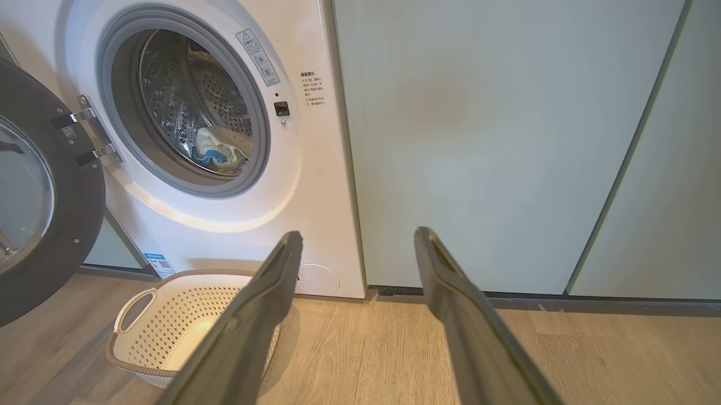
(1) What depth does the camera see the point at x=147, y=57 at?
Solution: 53.6 cm
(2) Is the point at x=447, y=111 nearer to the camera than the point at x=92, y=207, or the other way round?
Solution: the point at x=447, y=111
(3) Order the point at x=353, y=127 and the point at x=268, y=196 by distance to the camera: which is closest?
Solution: the point at x=353, y=127
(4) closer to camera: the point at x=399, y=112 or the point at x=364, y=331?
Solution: the point at x=399, y=112
